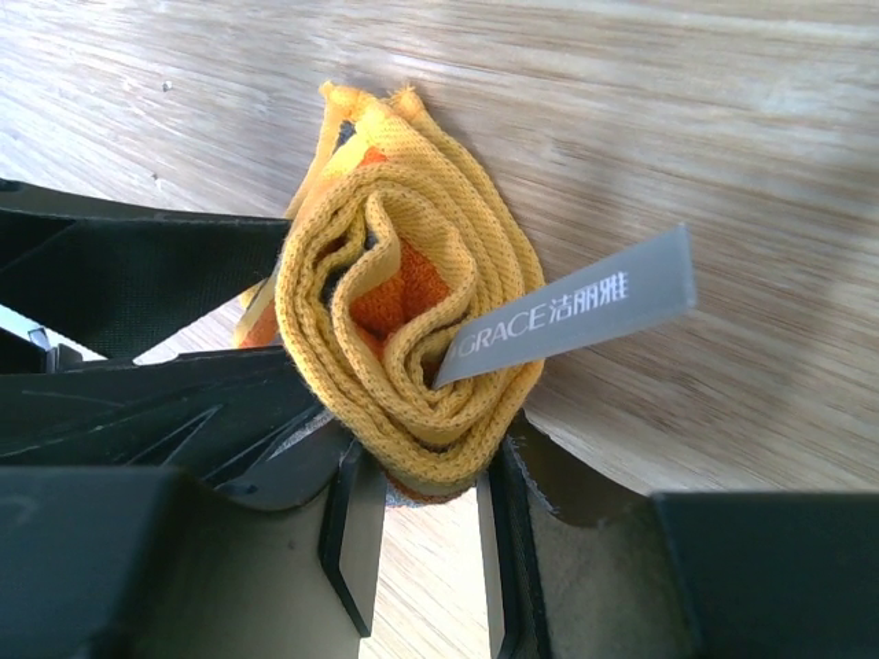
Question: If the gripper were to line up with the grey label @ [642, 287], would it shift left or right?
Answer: That's right.

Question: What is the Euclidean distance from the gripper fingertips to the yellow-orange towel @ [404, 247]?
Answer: The gap is 48mm.

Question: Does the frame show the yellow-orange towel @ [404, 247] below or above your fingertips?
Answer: In the frame, the yellow-orange towel @ [404, 247] is above the fingertips.

